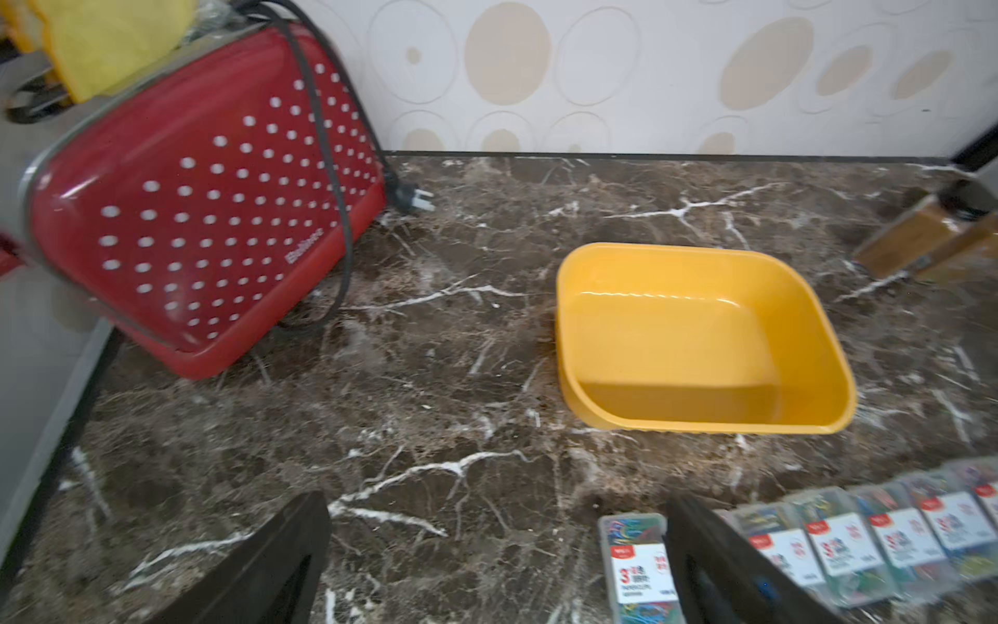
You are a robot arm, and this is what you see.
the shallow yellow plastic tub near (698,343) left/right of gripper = right
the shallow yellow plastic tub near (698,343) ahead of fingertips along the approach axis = 24.9 cm
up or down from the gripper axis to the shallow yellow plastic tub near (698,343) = down
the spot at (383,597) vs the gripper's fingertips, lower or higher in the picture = lower
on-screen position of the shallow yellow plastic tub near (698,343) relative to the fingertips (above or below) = above
